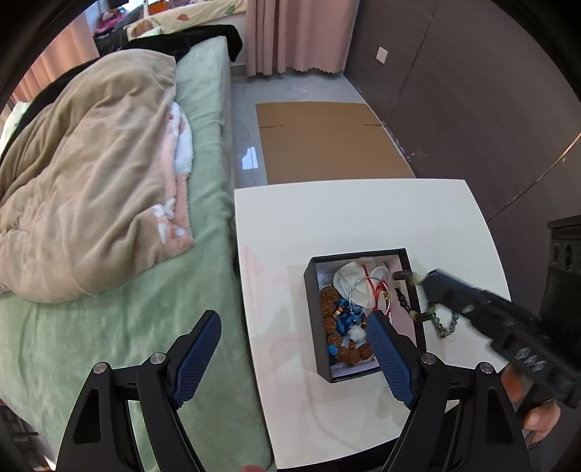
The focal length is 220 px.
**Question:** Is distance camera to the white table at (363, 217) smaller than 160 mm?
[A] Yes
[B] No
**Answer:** [B] No

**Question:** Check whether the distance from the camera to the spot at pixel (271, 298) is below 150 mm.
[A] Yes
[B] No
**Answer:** [B] No

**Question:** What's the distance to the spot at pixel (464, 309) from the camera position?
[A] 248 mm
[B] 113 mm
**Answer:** [B] 113 mm

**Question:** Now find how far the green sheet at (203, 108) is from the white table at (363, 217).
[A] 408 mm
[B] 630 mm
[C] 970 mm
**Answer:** [A] 408 mm

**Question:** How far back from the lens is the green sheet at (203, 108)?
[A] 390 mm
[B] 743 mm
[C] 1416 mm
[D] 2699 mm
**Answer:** [A] 390 mm

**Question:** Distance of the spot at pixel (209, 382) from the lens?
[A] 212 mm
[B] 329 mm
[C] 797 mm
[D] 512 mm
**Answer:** [A] 212 mm

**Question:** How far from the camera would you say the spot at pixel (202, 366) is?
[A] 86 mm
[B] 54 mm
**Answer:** [A] 86 mm

